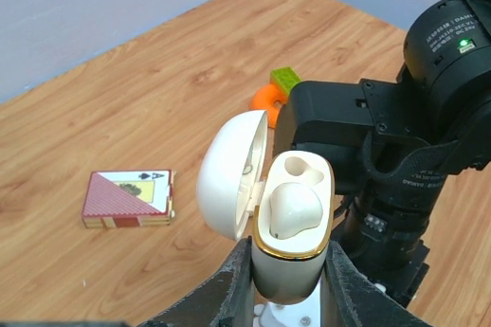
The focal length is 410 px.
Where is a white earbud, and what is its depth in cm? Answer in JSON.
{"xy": [296, 206], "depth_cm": 11.2}
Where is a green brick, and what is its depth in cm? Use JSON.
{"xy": [284, 78], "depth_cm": 58.4}
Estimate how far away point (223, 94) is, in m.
0.60
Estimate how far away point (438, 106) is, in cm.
20.9
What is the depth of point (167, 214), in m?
0.44
